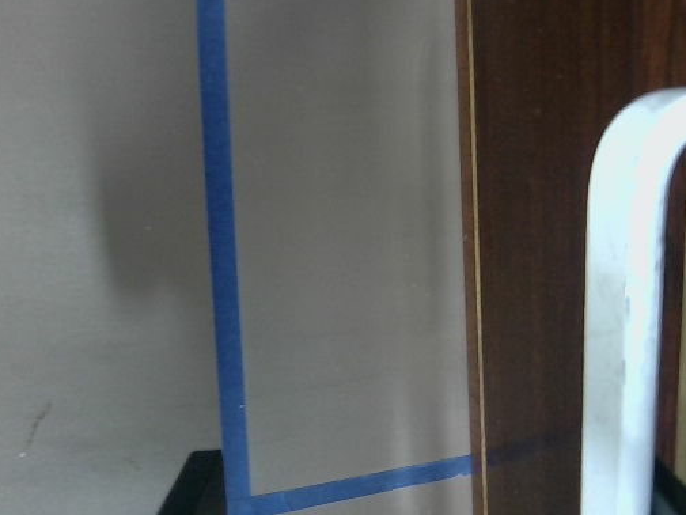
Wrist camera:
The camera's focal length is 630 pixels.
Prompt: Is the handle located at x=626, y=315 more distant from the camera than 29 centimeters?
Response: no

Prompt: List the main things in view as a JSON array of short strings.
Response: ["grey surface", "blue lines", "dark brown panel", "pale rounded bar", "dark shapes at the bottom edge"]

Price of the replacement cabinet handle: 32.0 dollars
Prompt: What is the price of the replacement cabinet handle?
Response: 32.0 dollars

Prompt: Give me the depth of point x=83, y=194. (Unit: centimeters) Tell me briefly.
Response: Point x=83, y=194 sits about 22.8 centimeters away.

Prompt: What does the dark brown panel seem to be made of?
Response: It seems to be made of wood or a wood-look laminate.

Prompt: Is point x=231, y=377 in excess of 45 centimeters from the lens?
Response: no

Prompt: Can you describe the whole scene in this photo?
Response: The photo shows a close view of a dull grey surface marked with straight blue lines that meet at a corner. On the right is a dark brown panel with a wood-like grain, and a pale, rounded bar stands out in front of it. Dark shapes, possibly parts of a gripper, show at the bottom edge.

